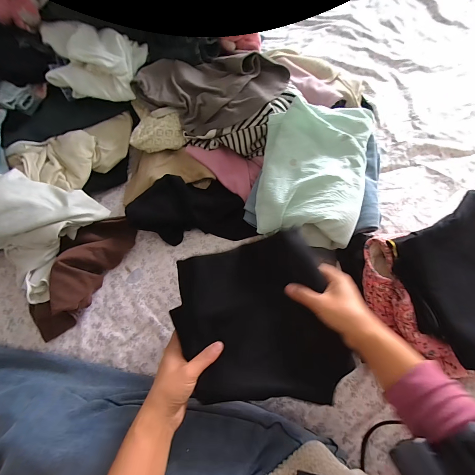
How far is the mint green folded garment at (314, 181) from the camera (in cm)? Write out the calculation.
Edge pixels: (336, 108), (313, 246)
Actual span ≈ 27.8 cm
Apparent span = √((336 - 313)² + (246 - 108)²) = 140 px
Focal length ≈ 250 px
Distance from the camera = focal length · actual span / apparent span = 250 · 27.8 / 140 = 49.6 cm
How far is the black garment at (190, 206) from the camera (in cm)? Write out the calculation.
Edge pixels: (124, 212), (244, 202)
Actual span ≈ 27.4 cm
Apparent span = √((244 - 124)² + (212 - 202)²) = 120 px
Distance from the camera = focal length · actual span / apparent span = 250 · 27.4 / 120 = 57.1 cm
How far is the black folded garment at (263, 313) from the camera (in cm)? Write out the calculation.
Edge pixels: (180, 347), (349, 348)
Actual span ≈ 23.6 cm
Apparent span = √((349 - 180)² + (348 - 347)²) = 169 px
Distance from the camera = focal length · actual span / apparent span = 250 · 23.6 / 169 = 34.9 cm
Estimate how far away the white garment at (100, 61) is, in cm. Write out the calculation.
Edge pixels: (46, 44), (147, 45)
Actual span ≈ 23.9 cm
Apparent span = √((147 - 46)² + (45 - 44)²) = 101 px
Distance from the camera = focal length · actual span / apparent span = 250 · 23.9 / 101 = 59.2 cm
